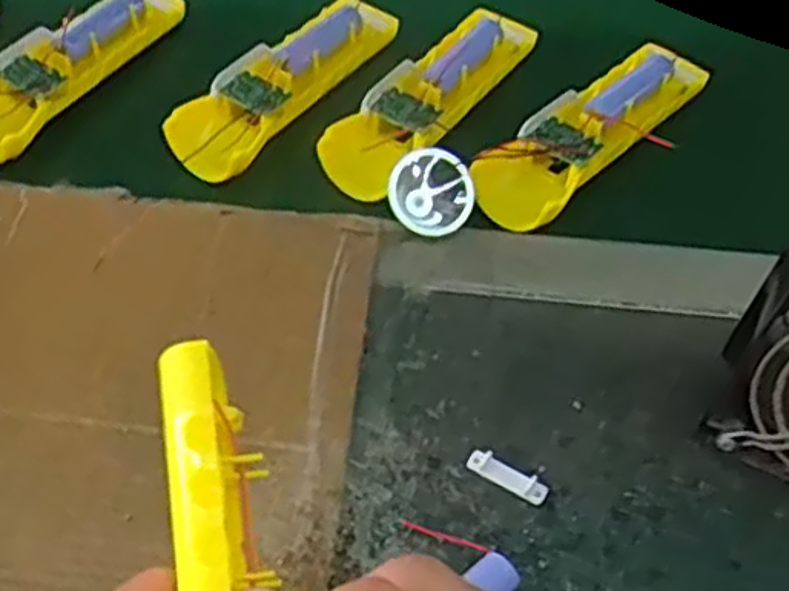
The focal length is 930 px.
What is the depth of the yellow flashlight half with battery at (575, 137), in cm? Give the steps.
Endpoints: (481, 213), (690, 60)
Actual size ≈ 13.7 cm
Size in pixels = √((690 - 481)² + (213 - 60)²) = 259 px
Depth = focal length · actual size / size in pixels = 930 · 13.7 / 259 = 49.2 cm
